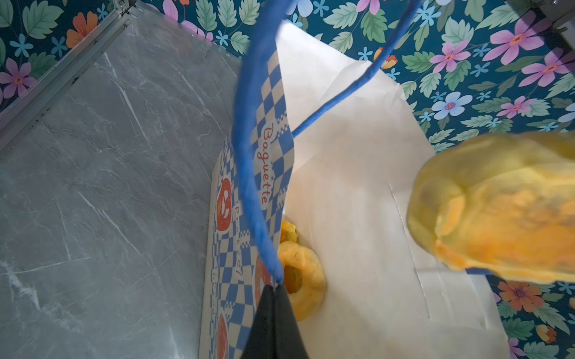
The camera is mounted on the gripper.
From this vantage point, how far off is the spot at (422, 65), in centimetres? Around 49.2 centimetres
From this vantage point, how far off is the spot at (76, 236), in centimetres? Around 27.3 centimetres
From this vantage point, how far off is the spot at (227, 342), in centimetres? Around 12.9 centimetres
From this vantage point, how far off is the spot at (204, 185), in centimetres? Around 37.2 centimetres
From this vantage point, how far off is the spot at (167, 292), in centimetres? Around 29.2 centimetres
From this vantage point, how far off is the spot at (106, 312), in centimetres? Around 25.8 centimetres
